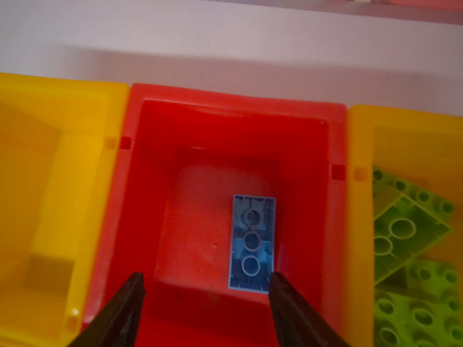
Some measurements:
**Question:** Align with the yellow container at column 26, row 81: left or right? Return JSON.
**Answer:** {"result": "left"}

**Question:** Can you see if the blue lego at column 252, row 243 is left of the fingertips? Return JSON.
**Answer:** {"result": false}

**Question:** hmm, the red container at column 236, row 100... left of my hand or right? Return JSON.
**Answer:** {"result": "right"}

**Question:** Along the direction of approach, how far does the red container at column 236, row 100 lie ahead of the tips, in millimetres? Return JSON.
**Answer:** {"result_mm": 51}

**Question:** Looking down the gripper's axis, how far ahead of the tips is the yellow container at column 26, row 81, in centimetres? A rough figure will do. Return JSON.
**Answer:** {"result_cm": 7}

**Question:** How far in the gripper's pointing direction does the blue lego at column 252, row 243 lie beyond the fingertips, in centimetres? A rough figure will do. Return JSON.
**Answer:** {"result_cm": 5}

